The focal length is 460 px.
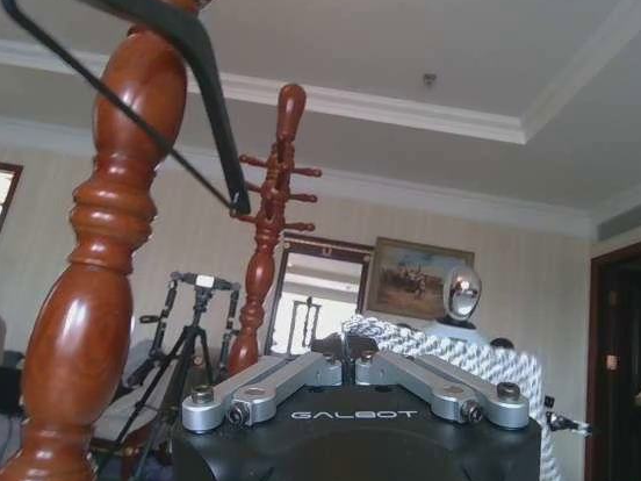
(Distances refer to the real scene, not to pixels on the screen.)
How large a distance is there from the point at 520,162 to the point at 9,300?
13.357 feet

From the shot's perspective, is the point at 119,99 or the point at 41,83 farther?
the point at 41,83

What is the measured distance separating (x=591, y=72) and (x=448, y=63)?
69.9 cm

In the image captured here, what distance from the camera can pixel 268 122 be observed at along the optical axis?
3.242 meters

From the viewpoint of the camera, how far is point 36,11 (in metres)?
2.664

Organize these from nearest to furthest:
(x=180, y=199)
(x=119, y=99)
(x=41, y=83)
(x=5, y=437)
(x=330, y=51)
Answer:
(x=119, y=99), (x=5, y=437), (x=330, y=51), (x=41, y=83), (x=180, y=199)

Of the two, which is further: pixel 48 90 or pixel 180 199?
pixel 180 199

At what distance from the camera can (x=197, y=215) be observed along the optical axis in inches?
150.54

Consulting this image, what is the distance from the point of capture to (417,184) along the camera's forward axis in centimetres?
385.6

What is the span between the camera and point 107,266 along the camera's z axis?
0.395 meters

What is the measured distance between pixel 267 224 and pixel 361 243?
2.500m

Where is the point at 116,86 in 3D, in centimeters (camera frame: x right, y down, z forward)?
(-18.2, -13.7, 40.3)

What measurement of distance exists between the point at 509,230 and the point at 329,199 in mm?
1528

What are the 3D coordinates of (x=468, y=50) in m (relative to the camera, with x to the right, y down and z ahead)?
(0.774, -0.994, 2.389)

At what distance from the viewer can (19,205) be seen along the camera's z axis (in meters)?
3.828

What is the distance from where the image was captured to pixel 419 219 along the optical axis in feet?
12.619

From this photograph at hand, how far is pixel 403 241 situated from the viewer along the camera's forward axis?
12.389 feet
